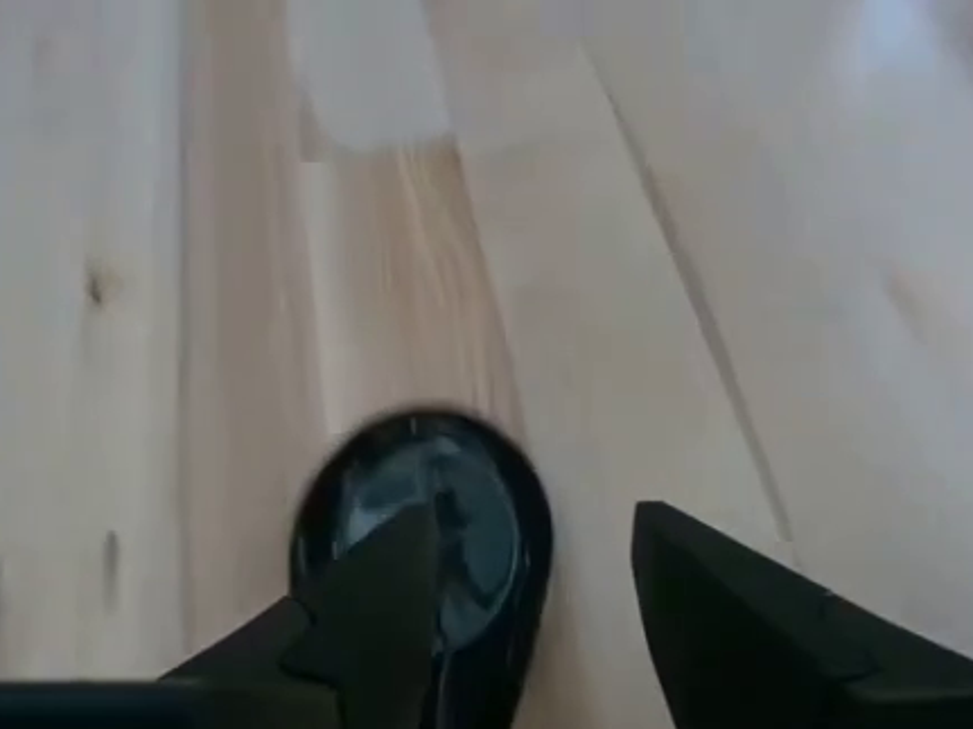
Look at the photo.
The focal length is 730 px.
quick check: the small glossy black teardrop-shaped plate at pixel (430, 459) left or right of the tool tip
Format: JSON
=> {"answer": "left"}
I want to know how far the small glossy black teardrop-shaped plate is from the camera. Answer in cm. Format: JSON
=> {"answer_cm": 14.5}
